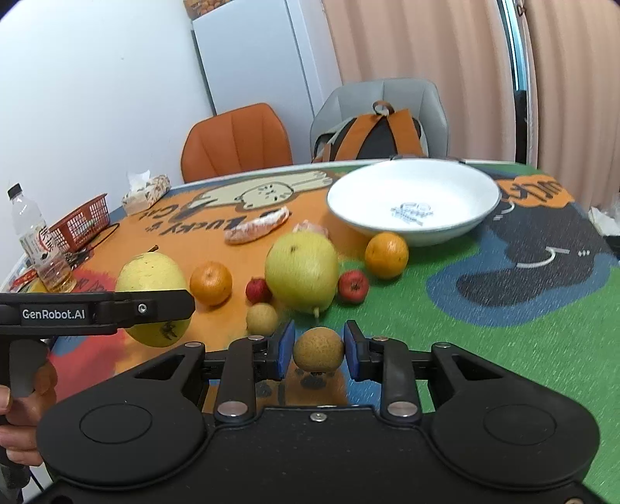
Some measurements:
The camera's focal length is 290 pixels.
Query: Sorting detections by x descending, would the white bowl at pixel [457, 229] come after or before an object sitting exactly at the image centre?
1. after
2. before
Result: 2. before
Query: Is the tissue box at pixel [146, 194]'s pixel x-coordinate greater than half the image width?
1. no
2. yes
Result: 1. no
